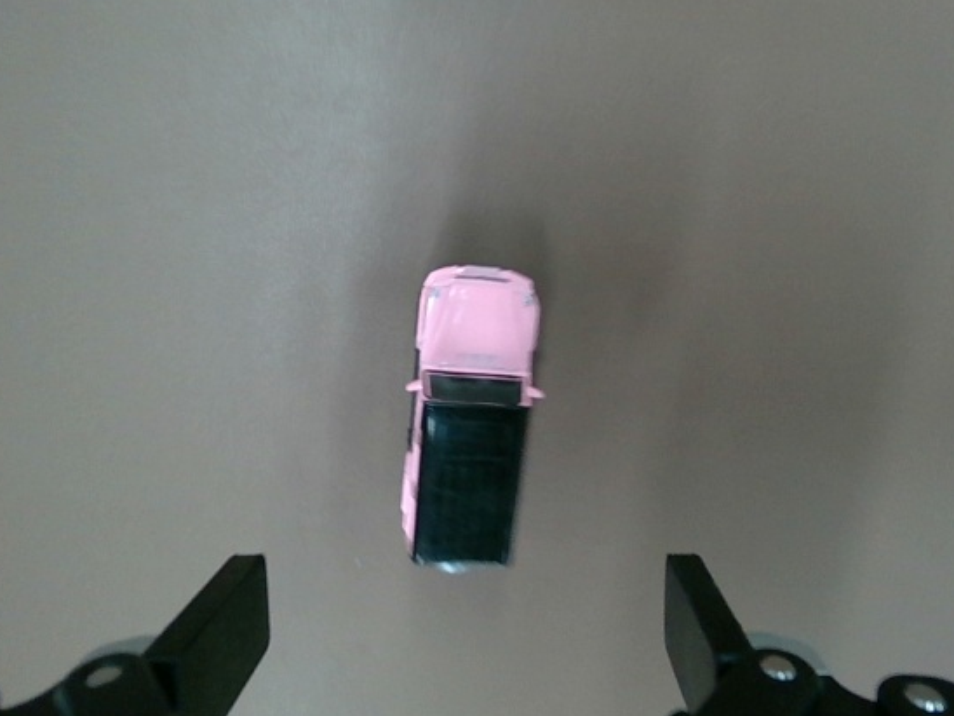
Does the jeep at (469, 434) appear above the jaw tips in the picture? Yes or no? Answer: Yes.
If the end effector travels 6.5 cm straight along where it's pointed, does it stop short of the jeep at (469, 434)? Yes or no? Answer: Yes.
